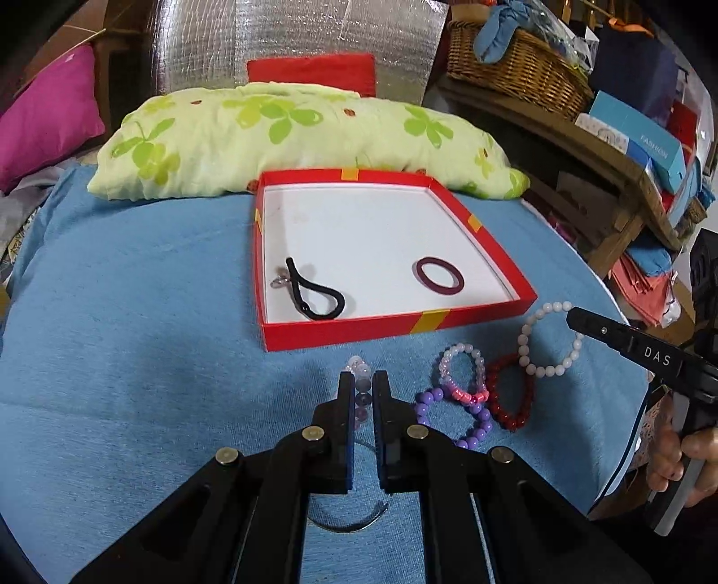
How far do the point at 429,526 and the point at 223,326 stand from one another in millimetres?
201

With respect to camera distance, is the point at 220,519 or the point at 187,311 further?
the point at 187,311

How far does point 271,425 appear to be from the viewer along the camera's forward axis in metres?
0.16

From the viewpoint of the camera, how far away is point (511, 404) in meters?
0.19

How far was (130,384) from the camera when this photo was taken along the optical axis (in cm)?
14.9

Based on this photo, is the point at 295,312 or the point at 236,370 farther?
the point at 295,312

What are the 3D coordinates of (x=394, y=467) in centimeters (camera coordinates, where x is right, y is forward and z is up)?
(1.0, 6.6, -4.4)

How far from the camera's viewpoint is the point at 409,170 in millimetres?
382

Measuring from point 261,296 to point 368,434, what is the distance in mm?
123

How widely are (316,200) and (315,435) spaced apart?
0.32 meters

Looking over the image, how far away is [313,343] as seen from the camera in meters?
0.19

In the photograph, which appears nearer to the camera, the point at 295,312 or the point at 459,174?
the point at 295,312

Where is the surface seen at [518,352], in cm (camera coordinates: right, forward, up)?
(14.7, 22.2, -4.0)

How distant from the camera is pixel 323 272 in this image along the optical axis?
248 millimetres

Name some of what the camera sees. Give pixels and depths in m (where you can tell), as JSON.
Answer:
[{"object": "pink bracelet", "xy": [462, 373]}, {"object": "blue cloth", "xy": [135, 360], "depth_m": 0.163}, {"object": "dark ring", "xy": [439, 276]}, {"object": "clear bead bracelet", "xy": [360, 369]}, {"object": "red bracelet", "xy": [510, 391]}, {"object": "purple bracelet", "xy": [453, 418]}]

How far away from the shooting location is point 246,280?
0.769ft

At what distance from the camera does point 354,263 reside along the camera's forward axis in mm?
263

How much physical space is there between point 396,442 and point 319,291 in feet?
0.55
